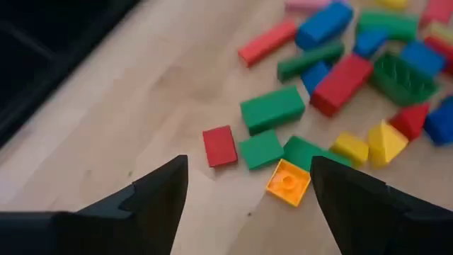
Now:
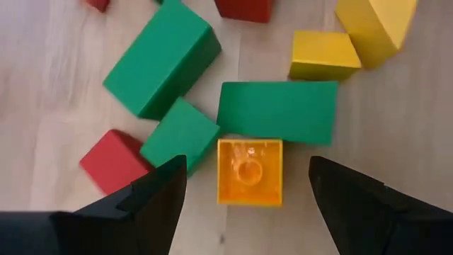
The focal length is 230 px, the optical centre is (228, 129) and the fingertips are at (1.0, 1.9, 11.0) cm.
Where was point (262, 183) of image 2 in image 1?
[292, 190]
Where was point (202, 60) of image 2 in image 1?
[290, 119]
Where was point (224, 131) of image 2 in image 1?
[283, 157]
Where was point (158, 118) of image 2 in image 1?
[252, 133]
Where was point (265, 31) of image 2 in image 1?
[329, 122]
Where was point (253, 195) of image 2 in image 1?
[285, 194]
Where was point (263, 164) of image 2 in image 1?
[296, 181]
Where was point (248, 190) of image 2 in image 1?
[284, 190]
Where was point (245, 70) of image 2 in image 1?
[309, 135]
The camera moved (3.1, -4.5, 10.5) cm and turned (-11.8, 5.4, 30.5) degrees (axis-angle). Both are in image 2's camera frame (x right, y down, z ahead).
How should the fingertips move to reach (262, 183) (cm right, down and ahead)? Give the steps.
Match in image 1: (292, 190)
Lens distortion: small
Without the rotation = (292, 190) rotated by (11.8, -5.4, -30.5) degrees = (278, 109)
Shift in y = 109 - 183 = -74 px
Pixels from centre = 109 - 129 = -20 px
Depth = (focal length · move down - pixels from centre · move ahead) / shift = (230 · (-4.5) - (-20) · 10.5) / (-74) = (-1035 - (-210)) / (-74) = -825 / (-74) = 11.1 cm
Right of the camera = (x - centre x) · depth / focal length = (262 - 228) · 11.1 / 230 = 1.6 cm
Down from the camera = (y - centre y) · depth / focal length = (183 - 129) · 11.1 / 230 = 2.6 cm
Offset = (right, down, depth) - fingertips = (1.6, 2.6, 11.1) - (1.0, 1.9, 11.0) = (0.6, 0.7, 0.1) cm
Between the fingers? yes
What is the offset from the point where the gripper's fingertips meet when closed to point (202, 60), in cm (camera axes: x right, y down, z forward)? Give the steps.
Match in image 1: (290, 119)
Lens distortion: small
Without the rotation = (290, 119) rotated by (11.8, -5.4, -30.5) degrees = (244, 48)
Shift in x = 244 - 202 = 42 px
Pixels from centre = 244 - 228 = 16 px
Depth = (focal length · move right - pixels from centre · move ahead) / shift = (230 · 3.1 - 16 · 10.5) / 42 = (713 - 168) / 42 = 545 / 42 = 13.0 cm
Right of the camera = (x - centre x) · depth / focal length = (202 - 228) · 13.0 / 230 = -1.5 cm
Down from the camera = (y - centre y) · depth / focal length = (60 - 129) · 13.0 / 230 = -3.9 cm
Offset = (right, down, depth) - fingertips = (-1.5, -3.9, 13.0) - (1.0, 1.9, 11.0) = (-2.5, -5.8, 2.0) cm
Between the fingers? no
